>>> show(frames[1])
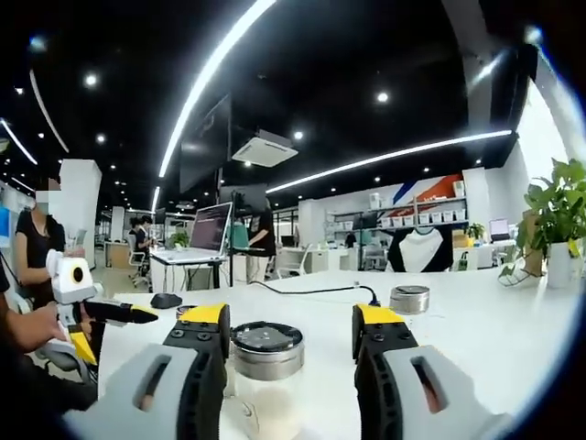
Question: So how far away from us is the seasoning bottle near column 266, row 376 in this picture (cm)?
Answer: 9 centimetres.

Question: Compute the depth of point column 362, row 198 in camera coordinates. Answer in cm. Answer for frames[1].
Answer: 540 centimetres.

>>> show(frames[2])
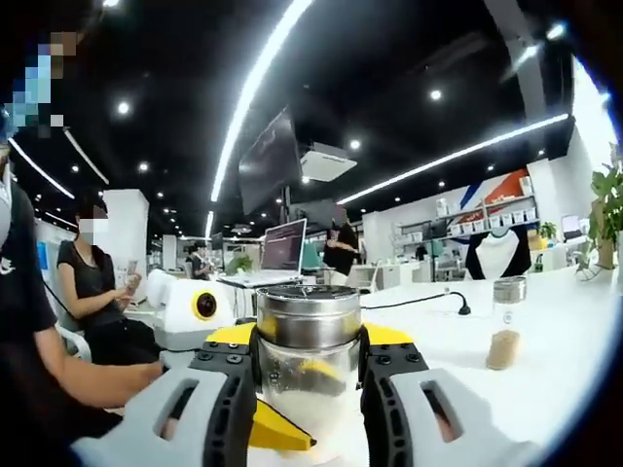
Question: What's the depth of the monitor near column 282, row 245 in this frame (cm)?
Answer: 95 centimetres.

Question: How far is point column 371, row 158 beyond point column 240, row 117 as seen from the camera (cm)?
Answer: 180 centimetres.

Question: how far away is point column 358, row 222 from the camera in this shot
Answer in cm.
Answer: 587 centimetres.

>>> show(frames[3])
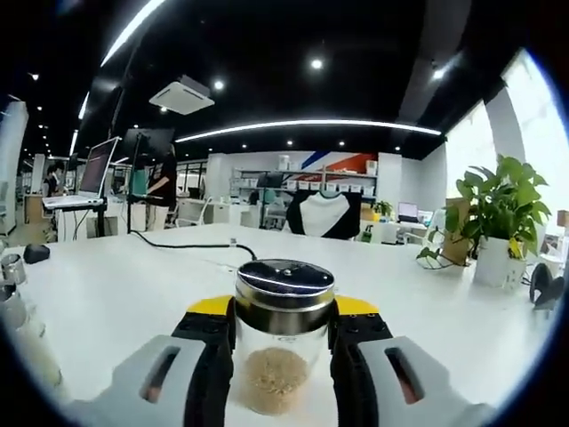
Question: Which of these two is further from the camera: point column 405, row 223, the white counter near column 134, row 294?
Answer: Point column 405, row 223.

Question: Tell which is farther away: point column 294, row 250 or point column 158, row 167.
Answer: Point column 158, row 167.

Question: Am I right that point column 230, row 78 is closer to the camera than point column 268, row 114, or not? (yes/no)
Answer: Yes.

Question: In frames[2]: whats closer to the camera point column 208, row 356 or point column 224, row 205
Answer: Point column 208, row 356.

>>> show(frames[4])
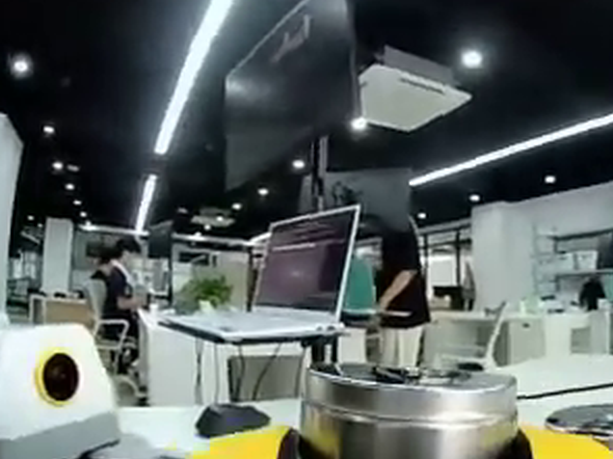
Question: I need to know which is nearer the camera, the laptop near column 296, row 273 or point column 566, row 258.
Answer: The laptop near column 296, row 273.

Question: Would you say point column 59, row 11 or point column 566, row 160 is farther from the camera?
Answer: Point column 566, row 160.

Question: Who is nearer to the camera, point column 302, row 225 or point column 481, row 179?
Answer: Point column 302, row 225.

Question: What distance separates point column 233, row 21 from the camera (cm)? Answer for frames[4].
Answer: 318 centimetres.

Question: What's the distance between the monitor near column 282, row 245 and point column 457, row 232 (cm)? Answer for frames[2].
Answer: 479 centimetres.

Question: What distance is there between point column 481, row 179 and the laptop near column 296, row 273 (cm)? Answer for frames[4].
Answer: 503 centimetres.

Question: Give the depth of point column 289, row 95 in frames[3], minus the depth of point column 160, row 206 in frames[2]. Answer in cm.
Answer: -197 centimetres.

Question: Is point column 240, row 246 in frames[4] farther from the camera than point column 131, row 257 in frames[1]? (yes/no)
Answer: Yes.

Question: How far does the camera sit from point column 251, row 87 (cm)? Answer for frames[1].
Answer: 222 centimetres.

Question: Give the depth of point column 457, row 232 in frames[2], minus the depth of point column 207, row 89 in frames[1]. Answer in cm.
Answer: 191 centimetres.

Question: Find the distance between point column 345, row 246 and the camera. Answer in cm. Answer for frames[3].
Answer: 74 centimetres.

